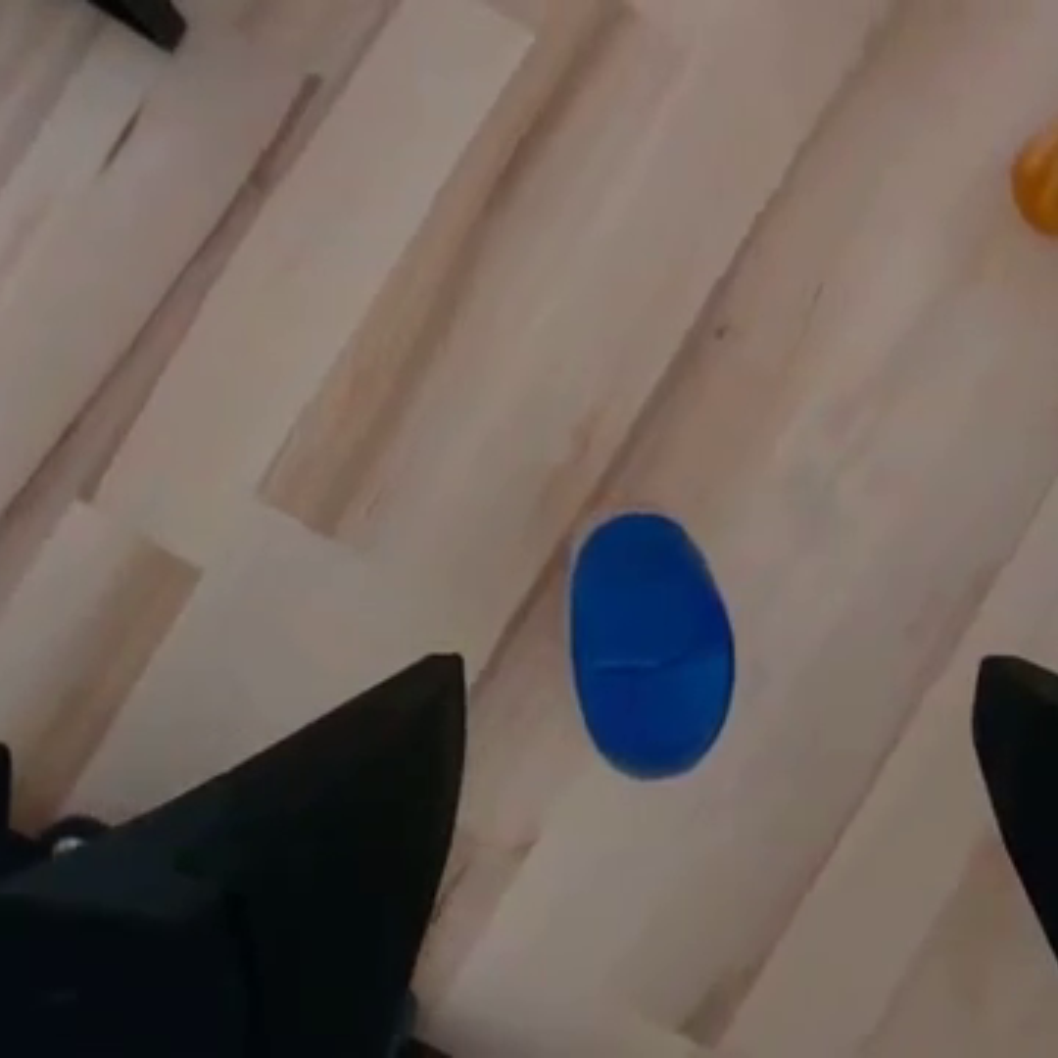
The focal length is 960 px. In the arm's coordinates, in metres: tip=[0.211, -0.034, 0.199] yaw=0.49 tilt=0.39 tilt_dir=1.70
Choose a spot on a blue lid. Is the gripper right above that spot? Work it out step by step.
Blue lid: pixel (650, 630)
Going straight down, the gripper lands at: (617, 625)
Offset right in the image ≈ 0.008 m
Offset up in the image ≈ -0.001 m
Image right, in the arm's axes = (cos(yaw), sin(yaw)) = (cos(0.49), sin(0.49)) = (0.882, 0.471)
Image up, in the arm's axes = (-sin(yaw), cos(yaw)) = (-0.471, 0.882)
Move = offset right × image right + offset up × image up = 0.008 × (0.882, 0.471) + (-0.001) × (-0.471, 0.882) = (0.008, 0.003) m
Target = tip + move = (0.211, -0.034) + (0.008, 0.003) = (0.219, -0.031) m
Distance to move = √(0.008² + 0.003²) = 0.009 m
Lined up (within 0.02 m)? 0.009 < 0.02, so yes
